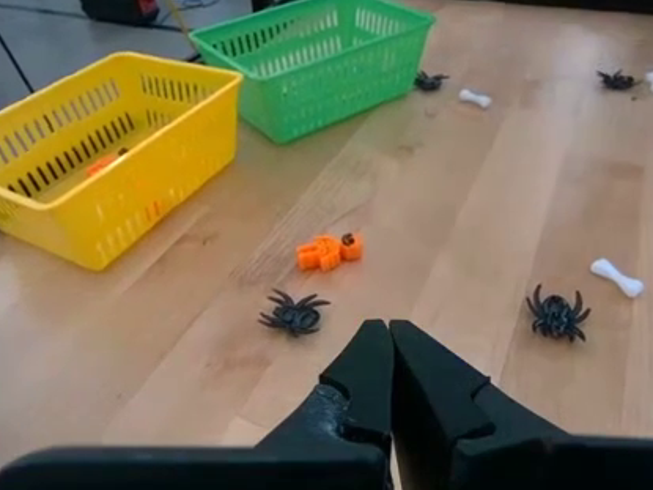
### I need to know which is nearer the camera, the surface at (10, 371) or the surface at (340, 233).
the surface at (10, 371)

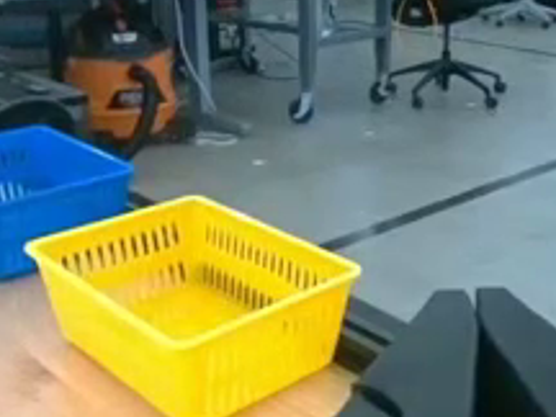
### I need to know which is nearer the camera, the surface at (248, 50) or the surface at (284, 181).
the surface at (284, 181)

